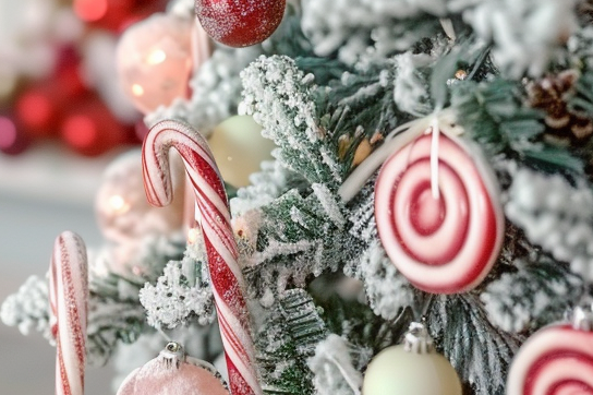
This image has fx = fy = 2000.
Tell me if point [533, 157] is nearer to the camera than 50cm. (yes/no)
No.
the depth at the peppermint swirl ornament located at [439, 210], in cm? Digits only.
92.4
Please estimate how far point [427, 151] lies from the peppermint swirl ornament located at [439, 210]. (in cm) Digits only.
2.9
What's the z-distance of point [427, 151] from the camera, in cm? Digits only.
93.5
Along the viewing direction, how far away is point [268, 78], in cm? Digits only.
100.6
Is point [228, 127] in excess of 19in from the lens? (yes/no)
Yes.
